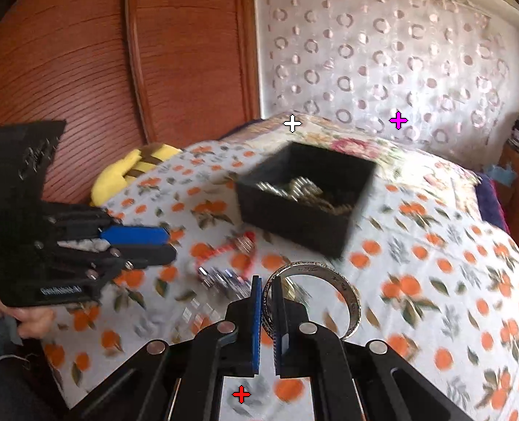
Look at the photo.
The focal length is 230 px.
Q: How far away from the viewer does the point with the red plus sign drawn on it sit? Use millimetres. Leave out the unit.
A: 121
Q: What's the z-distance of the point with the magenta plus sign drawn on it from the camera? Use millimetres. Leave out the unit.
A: 1610
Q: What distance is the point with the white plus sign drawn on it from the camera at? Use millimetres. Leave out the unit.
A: 1310
